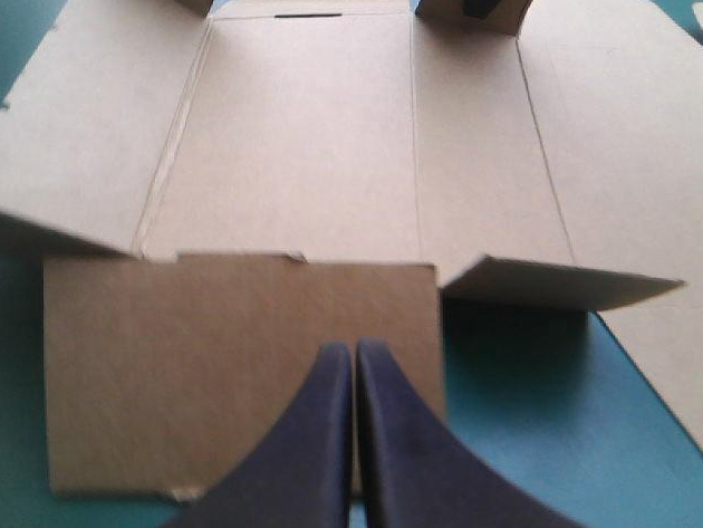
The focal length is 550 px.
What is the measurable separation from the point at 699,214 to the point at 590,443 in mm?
188

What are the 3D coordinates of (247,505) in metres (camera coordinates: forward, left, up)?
(0.065, 0.012, -0.027)

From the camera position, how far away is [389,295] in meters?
0.24

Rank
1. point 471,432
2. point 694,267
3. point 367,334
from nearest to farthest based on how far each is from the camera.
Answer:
point 367,334 → point 471,432 → point 694,267

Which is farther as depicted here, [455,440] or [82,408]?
[82,408]

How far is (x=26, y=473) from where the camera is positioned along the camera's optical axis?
26.3cm

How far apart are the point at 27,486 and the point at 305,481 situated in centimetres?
25.0

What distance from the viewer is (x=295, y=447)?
0.259 feet

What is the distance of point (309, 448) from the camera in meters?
0.08

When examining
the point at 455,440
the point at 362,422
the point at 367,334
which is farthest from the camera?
the point at 367,334

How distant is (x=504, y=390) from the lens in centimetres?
29.5

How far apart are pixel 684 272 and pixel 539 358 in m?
0.12

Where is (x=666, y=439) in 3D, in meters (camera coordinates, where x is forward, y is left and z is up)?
(0.280, -0.155, -0.086)

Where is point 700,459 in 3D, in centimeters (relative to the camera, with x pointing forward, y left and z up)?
(27.4, -16.8, -9.4)

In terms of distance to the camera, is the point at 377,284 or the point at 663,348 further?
the point at 663,348

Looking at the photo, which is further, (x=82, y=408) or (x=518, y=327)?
(x=518, y=327)

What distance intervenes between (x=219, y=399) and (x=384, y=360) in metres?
0.15

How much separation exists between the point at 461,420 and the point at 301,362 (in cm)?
9.8

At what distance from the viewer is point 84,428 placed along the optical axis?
241 millimetres

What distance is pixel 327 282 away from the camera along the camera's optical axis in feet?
0.78

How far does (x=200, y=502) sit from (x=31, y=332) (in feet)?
0.96

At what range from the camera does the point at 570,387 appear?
0.30m

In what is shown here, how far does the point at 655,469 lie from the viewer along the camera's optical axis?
0.27 m
